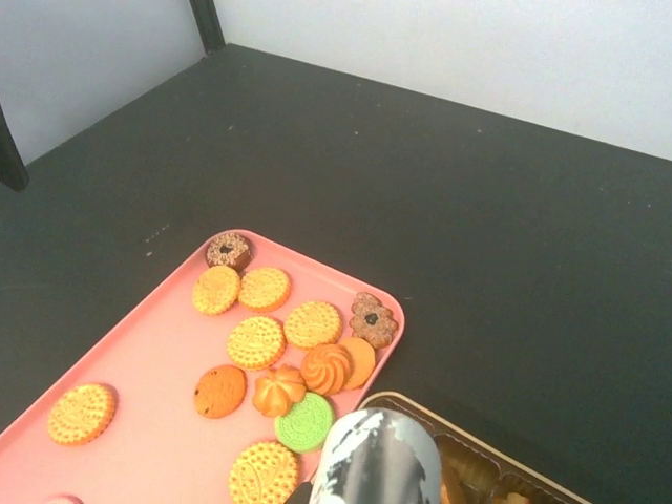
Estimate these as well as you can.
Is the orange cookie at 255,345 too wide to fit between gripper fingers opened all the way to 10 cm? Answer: no
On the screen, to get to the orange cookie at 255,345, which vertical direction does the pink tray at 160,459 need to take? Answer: up
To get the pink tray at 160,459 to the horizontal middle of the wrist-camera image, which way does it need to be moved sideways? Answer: right
